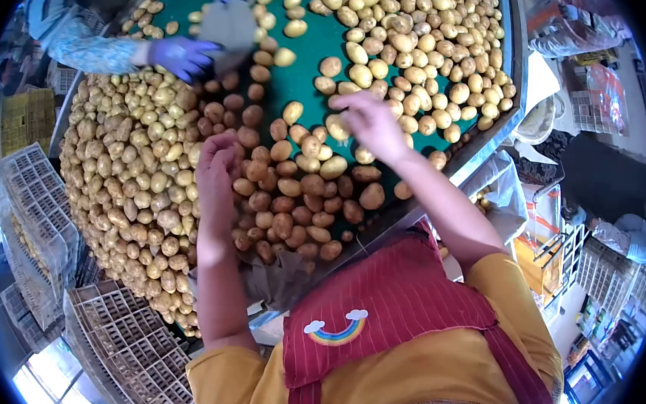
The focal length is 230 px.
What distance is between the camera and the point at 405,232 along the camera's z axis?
0.411 m

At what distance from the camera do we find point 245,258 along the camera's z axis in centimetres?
44.0

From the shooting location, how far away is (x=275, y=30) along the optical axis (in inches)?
15.83

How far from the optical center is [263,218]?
46.7 cm

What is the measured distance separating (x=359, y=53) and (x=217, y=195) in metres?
0.367

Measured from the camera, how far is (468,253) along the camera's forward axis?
0.294 metres

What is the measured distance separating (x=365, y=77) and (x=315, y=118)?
131 millimetres

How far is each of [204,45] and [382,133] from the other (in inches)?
15.97

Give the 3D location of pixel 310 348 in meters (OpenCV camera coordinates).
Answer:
(-0.011, 0.142, 0.193)

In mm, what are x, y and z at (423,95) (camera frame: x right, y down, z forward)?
(204, -212, 401)

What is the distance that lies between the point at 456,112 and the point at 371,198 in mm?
260

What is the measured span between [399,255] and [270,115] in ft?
1.181

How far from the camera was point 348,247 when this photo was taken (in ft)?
1.572

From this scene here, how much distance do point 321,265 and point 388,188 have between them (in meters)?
0.213

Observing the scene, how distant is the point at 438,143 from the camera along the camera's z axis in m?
0.443

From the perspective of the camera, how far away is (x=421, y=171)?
0.312 metres

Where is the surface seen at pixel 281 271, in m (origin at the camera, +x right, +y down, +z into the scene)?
(-0.084, 0.140, 0.452)

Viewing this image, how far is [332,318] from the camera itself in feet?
0.710
